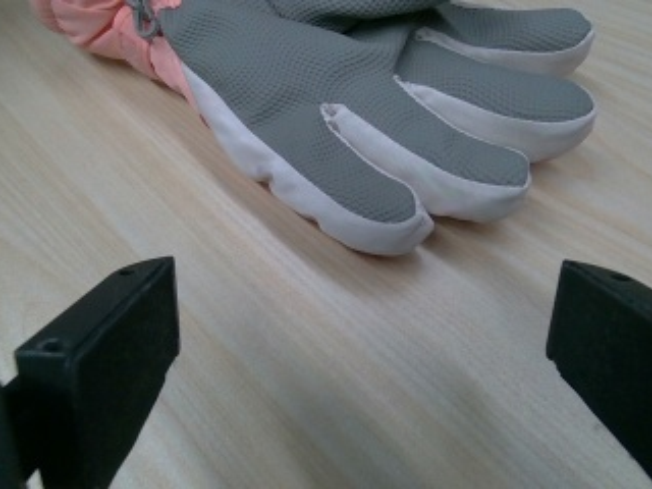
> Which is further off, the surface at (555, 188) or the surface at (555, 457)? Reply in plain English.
Between the surface at (555, 188) and the surface at (555, 457), the object deeper in the scene is the surface at (555, 188).
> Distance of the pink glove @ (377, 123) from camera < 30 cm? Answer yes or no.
yes
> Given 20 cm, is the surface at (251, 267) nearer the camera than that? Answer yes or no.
yes
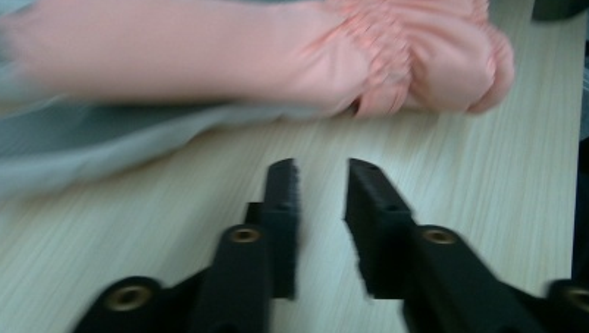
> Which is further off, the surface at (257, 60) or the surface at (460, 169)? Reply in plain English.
Between the surface at (257, 60) and the surface at (460, 169), the object deeper in the scene is the surface at (460, 169).
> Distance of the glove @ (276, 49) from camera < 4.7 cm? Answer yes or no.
no
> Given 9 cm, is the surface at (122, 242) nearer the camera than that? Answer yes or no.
no
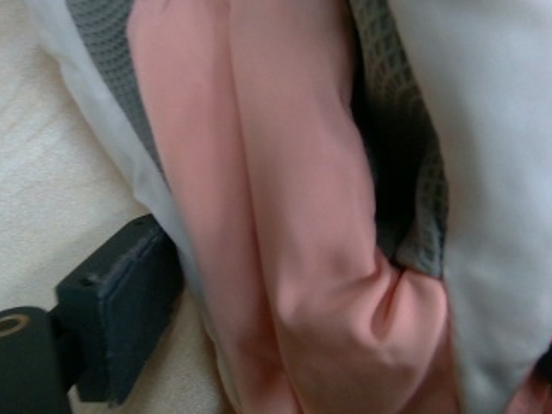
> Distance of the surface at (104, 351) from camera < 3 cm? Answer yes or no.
no
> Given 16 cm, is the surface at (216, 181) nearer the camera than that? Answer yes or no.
yes
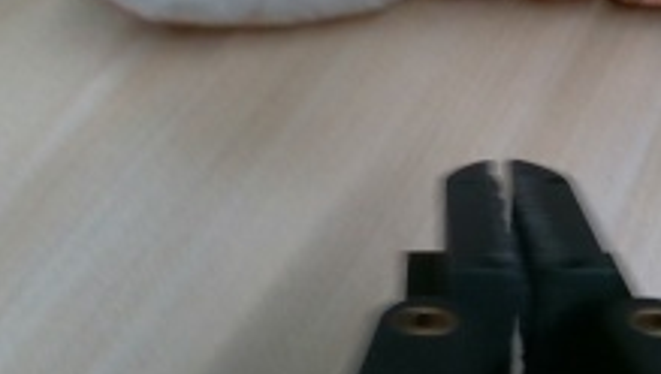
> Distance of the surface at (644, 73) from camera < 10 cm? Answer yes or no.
no
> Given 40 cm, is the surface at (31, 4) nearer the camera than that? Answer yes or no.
yes
